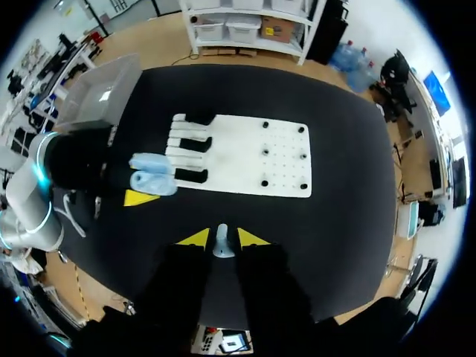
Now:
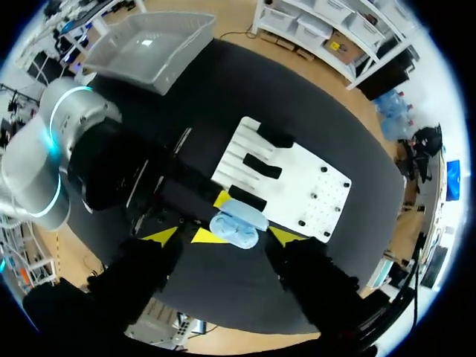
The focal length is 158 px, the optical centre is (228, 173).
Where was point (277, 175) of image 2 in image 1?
[209, 144]
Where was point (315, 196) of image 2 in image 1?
[268, 152]
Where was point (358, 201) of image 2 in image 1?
[325, 140]
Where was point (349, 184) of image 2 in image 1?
[304, 128]
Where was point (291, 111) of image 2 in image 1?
[216, 93]
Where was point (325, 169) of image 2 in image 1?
[266, 124]
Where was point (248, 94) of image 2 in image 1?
[176, 97]
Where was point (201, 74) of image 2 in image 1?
[139, 99]
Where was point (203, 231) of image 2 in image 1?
[130, 192]
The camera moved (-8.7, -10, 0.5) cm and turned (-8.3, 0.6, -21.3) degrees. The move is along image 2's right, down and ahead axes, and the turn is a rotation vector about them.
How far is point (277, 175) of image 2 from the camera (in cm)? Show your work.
In image 1: (209, 144)
Lens distortion: small
Corrected for the turn = (209, 144) rotated by (8.3, -0.6, 21.3) degrees = (223, 114)
Disparity in y = 114 − 175 = -61 px
Pixels from centre = 114 − 173 = -59 px
Depth = (focal length × move down − pixels from centre × move ahead) / disparity = (158 × (-10) − (-59) × 0.5) / (-61) = (-1580 − (-29.5)) / (-61) = -1550.5 / (-61) = 25.4 cm
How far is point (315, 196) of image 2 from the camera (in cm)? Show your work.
In image 1: (268, 152)
Lens distortion: too large to triangulate
Depth by eye ≈ 28.0 cm
